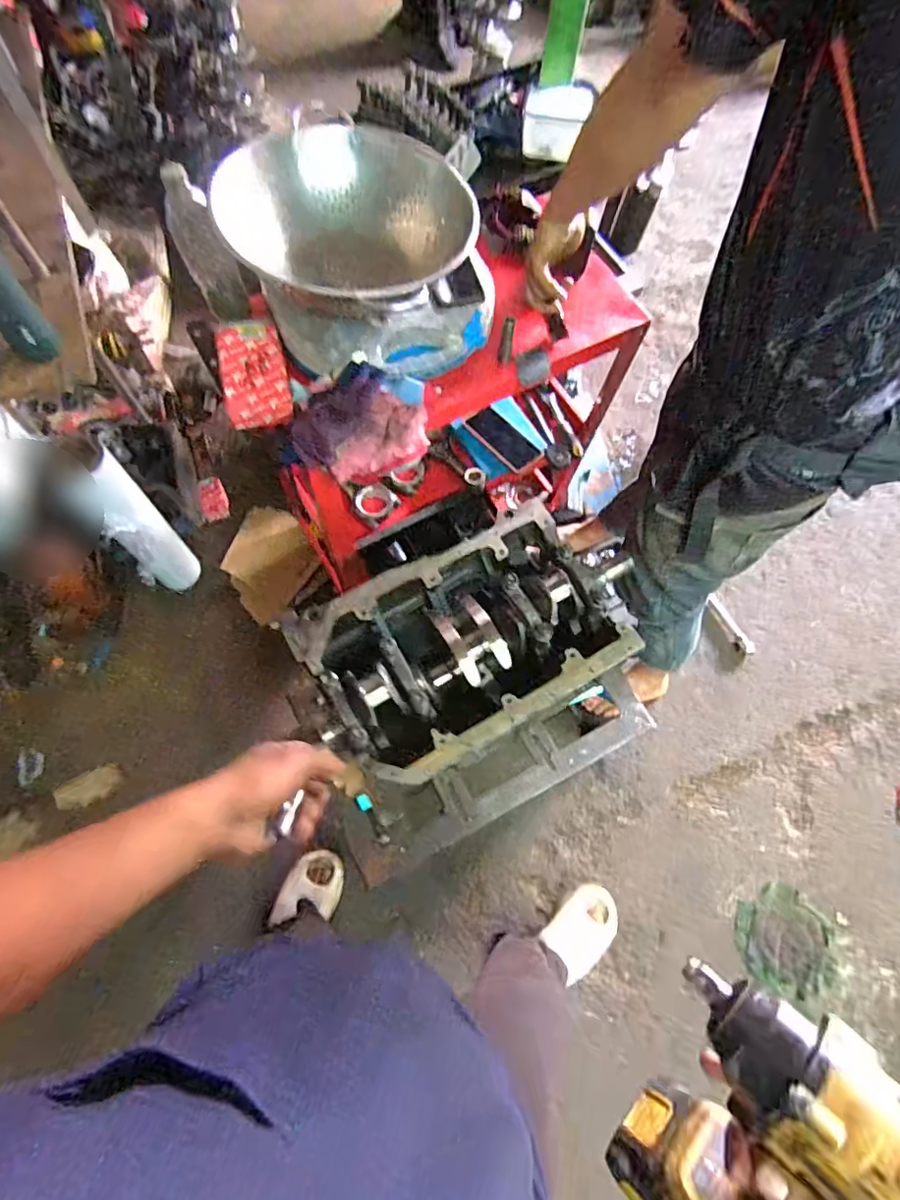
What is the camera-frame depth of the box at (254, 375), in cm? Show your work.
Edges: (245, 321), (265, 429)
Real size across the view ≈ 15.9 cm
Size in pixels = sqrt((265 - 245)^2 + (429 - 321)^2) = 110 px
Focal length ≈ 550 px
Distance = focal length * real size / size in pixels = 550 * 15.9 / 110 = 79.5 cm
